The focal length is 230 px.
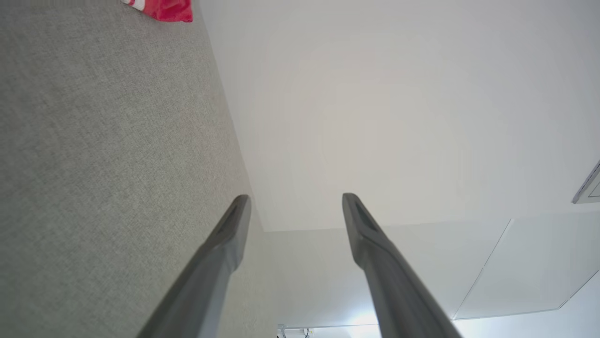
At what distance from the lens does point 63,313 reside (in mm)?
113

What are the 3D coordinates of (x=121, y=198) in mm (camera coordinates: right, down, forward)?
(-120, 24, 151)

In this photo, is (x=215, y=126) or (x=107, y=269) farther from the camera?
(x=215, y=126)

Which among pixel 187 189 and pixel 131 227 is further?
pixel 187 189

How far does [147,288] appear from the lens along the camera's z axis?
0.166 m

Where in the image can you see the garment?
(161, 8)

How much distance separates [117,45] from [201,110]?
0.109 meters

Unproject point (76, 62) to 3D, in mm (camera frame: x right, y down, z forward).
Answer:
(-131, -59, 128)

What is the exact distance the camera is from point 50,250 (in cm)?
11.0

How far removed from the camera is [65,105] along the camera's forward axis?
121mm

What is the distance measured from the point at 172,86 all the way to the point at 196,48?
0.083 m

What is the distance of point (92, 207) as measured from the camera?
13.2 centimetres

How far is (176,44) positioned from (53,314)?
233mm

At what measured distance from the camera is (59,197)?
4.55 inches

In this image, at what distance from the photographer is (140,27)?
0.180 meters

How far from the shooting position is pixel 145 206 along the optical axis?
6.67 inches

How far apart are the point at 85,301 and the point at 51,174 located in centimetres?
7.5

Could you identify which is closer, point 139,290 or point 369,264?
point 369,264
